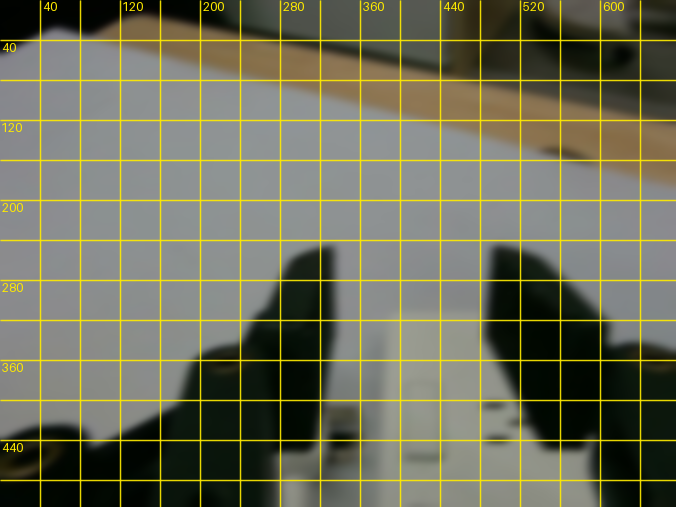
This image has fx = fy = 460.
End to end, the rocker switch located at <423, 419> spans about 28 mm.
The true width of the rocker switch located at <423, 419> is 14 mm.
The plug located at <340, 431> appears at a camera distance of 179 mm.
